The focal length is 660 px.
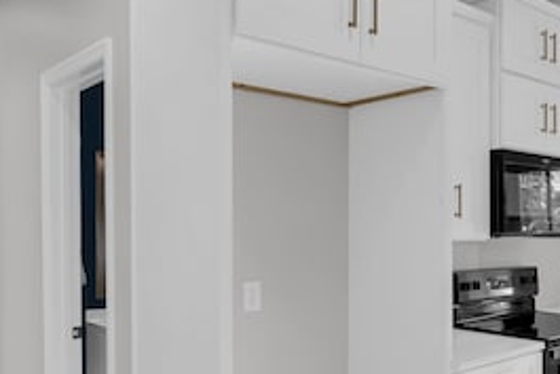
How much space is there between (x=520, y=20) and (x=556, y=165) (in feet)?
2.57

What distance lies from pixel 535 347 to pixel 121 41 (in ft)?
6.74

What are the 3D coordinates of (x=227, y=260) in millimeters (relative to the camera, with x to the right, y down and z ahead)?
(-134, 210, 1917)

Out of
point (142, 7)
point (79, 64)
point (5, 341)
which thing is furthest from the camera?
point (5, 341)

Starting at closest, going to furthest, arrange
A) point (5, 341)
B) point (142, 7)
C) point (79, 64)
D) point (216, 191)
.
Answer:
1. point (216, 191)
2. point (142, 7)
3. point (79, 64)
4. point (5, 341)

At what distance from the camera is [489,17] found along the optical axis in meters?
3.05

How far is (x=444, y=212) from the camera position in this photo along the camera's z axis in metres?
2.45

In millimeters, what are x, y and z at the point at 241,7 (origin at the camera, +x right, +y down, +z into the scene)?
(-87, -489, 1925)

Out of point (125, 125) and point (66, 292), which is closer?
point (125, 125)

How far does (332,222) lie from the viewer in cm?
287

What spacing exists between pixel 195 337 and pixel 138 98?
866 millimetres

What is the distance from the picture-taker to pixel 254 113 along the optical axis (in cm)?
268

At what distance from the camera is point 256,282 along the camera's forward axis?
2.66 metres

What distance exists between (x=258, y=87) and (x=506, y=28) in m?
1.29

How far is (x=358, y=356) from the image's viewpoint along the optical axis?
284 cm

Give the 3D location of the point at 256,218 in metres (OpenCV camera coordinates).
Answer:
(-0.07, 0.13, 2.67)

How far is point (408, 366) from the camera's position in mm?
2566

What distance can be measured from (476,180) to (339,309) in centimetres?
89

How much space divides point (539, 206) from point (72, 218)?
2.20 m

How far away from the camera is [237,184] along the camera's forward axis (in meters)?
2.64

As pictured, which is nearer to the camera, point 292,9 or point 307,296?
point 292,9

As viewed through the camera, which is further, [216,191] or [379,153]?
[379,153]

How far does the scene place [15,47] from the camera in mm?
3670
